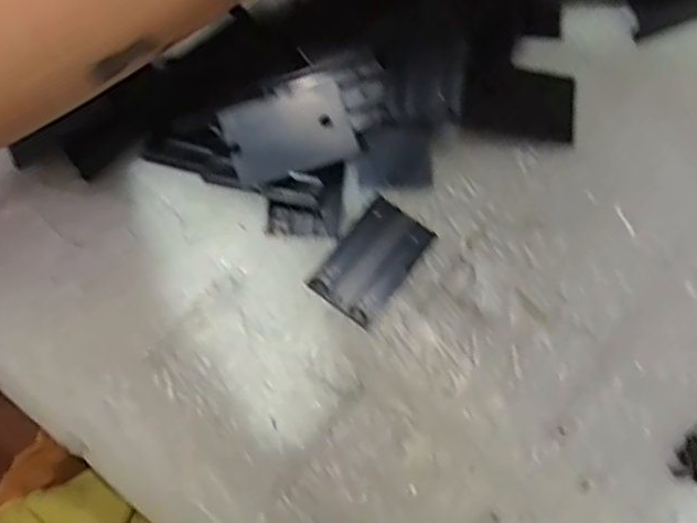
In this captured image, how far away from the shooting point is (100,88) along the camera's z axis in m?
0.255

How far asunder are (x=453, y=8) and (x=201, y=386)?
209 millimetres

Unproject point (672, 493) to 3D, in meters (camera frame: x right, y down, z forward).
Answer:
(0.138, 0.099, 0.287)

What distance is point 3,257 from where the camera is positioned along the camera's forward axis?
0.325 m

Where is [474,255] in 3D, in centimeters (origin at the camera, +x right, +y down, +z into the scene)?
(5.9, -0.3, 31.8)

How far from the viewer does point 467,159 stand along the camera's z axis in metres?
0.325

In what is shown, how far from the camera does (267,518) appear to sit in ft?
0.948

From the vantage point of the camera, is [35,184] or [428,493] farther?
[35,184]

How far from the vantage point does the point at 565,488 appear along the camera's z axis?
0.290 metres

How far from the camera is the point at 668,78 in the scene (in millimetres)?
338

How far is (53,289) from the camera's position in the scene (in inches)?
12.59

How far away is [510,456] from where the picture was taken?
0.295m

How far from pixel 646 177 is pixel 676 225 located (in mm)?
27

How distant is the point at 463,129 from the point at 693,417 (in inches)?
6.53

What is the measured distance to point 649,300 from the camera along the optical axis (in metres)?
0.311

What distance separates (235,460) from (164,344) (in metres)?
0.061

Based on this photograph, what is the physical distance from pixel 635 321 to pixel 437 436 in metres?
0.105

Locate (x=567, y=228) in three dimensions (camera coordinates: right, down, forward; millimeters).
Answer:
(104, -15, 321)

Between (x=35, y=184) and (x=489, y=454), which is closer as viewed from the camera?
(x=489, y=454)

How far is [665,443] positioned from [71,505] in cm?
31.1
